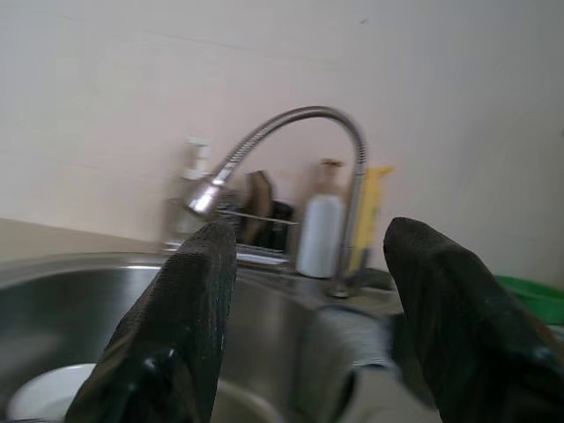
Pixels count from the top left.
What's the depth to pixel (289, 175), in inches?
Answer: 23in
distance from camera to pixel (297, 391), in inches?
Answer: 16in
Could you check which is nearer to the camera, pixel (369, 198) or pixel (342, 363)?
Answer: pixel (342, 363)
